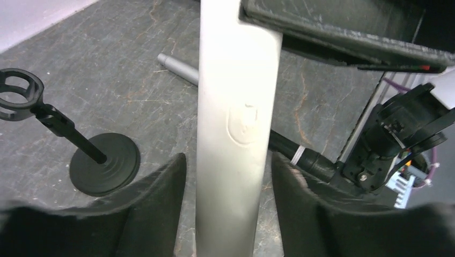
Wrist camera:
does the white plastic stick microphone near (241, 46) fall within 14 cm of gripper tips yes
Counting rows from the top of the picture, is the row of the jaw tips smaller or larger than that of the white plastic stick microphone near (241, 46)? larger
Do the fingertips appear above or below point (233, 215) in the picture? above
